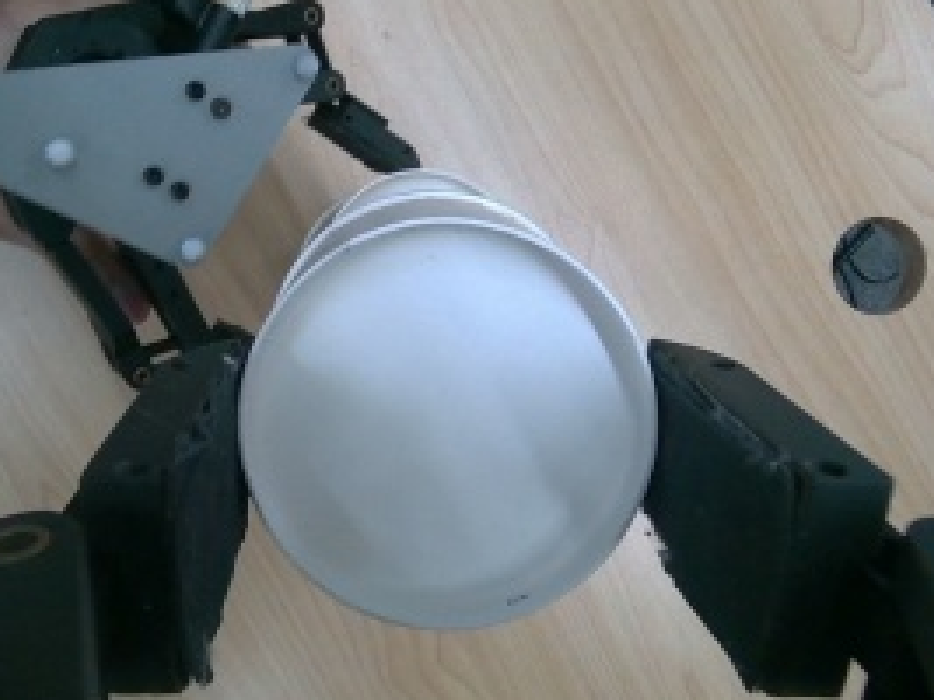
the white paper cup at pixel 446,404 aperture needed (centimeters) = 5.0
